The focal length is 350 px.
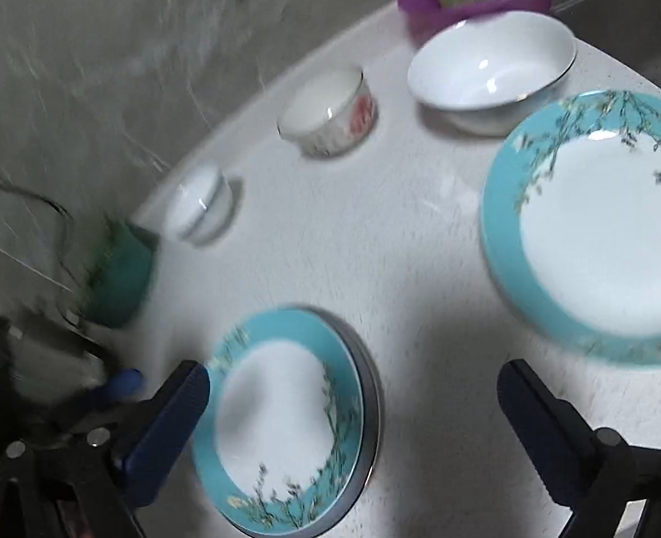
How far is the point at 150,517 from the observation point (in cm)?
29.8

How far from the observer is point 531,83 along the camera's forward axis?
0.815ft

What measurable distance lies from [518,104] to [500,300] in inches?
5.68

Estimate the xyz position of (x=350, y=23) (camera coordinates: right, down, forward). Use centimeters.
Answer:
(2.3, -33.4, 39.3)

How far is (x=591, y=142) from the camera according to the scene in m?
0.196

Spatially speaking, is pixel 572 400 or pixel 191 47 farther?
pixel 191 47

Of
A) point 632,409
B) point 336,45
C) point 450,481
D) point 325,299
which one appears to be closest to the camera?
point 632,409

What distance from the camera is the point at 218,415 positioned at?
296 mm

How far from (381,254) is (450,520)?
0.199 m

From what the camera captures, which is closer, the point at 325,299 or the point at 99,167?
the point at 325,299

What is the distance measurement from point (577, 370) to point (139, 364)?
49.9cm

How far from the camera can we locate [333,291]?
0.285m

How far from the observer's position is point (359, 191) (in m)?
0.317

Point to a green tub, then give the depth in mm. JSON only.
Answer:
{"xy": [122, 277], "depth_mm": 472}

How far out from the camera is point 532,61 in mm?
256

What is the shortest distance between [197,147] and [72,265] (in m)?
0.400

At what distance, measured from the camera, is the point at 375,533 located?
0.591 feet

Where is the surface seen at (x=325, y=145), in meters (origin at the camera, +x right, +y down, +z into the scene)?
(-0.006, -0.124, 0.339)
